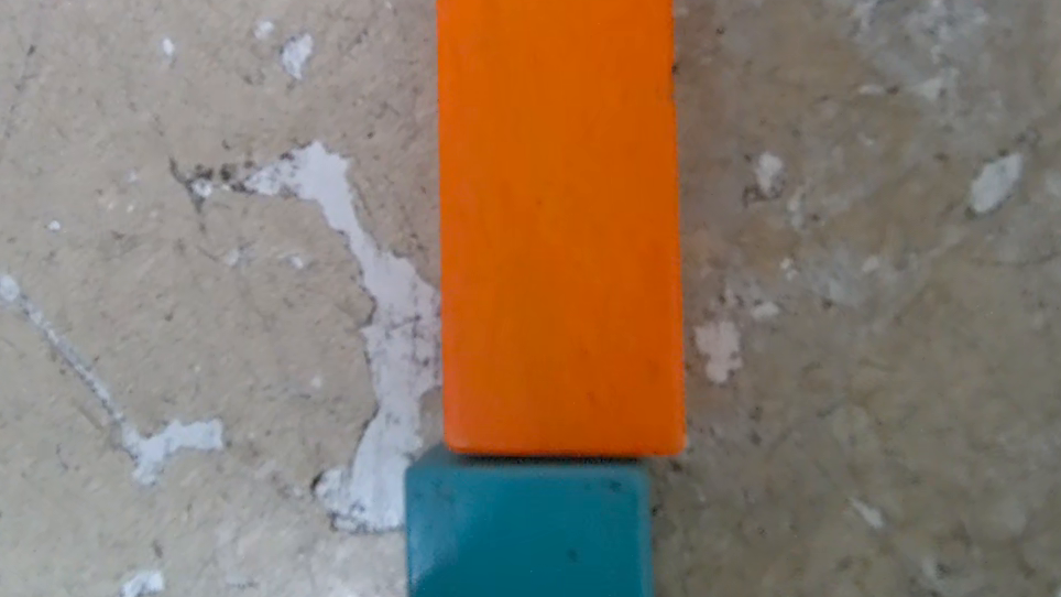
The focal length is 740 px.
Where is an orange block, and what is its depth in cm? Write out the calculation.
Location: (564, 301)
Edge pixels: (438, 58), (673, 53)
Size in the image = sqrt((673 - 438)**2 + (58 - 53)**2) = 235 px
Actual size ~ 2.8 cm
Distance from the camera = focal length * actual size / size in the image = 740 * 2.8 / 235 = 8.8 cm
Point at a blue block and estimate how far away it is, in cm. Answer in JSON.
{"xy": [526, 539], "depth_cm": 8.5}
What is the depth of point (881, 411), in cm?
9.5
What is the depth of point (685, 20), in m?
0.10
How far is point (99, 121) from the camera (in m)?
0.12
